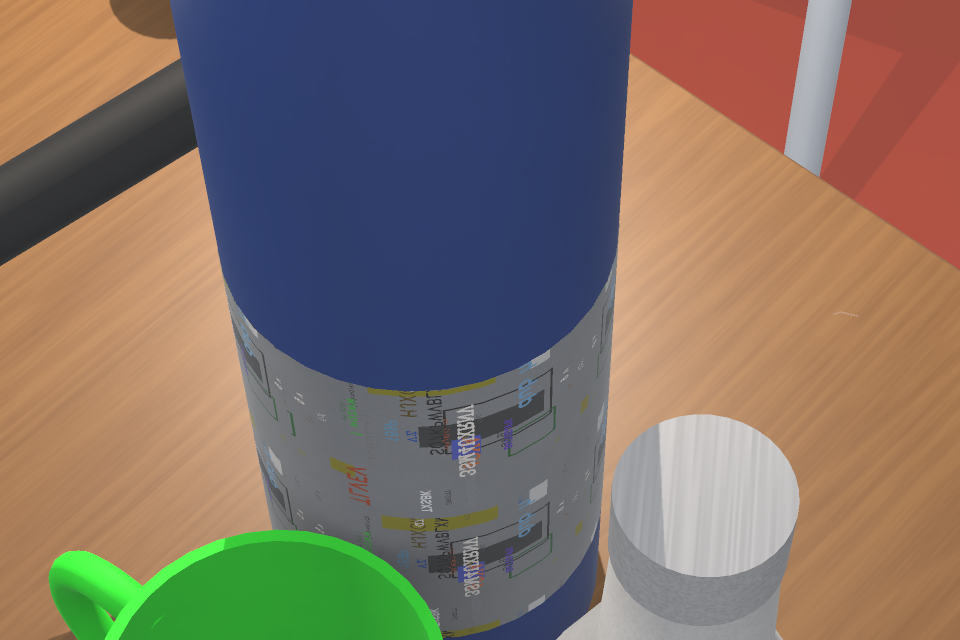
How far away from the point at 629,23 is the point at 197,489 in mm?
257

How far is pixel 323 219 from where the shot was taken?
401 mm

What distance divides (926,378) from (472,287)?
25.1cm

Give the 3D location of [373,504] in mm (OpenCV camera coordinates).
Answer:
(-24, 42, 487)

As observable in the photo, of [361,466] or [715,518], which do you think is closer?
[715,518]

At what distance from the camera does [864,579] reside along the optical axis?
592 millimetres

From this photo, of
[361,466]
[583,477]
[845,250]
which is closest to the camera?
[361,466]

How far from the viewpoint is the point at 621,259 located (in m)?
0.656

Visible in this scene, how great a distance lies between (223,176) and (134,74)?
29.8 centimetres

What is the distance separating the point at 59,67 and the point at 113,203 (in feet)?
0.200

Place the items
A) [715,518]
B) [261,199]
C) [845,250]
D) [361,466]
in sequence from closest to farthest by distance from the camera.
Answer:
1. [715,518]
2. [261,199]
3. [361,466]
4. [845,250]

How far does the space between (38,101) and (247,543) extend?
0.244 meters

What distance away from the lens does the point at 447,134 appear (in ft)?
1.249

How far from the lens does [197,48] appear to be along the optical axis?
0.393 m

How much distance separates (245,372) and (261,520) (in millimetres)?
127

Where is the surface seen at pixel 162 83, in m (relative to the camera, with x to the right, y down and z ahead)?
(-0.080, -0.060, 0.540)

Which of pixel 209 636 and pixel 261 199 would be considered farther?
pixel 209 636

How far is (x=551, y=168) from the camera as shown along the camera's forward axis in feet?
1.314

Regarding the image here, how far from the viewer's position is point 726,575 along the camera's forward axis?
335 mm

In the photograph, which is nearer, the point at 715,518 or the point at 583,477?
the point at 715,518

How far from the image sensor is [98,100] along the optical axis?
695mm

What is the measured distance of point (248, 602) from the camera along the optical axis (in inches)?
20.74

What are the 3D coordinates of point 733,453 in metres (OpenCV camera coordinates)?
(0.041, 0.022, 0.348)
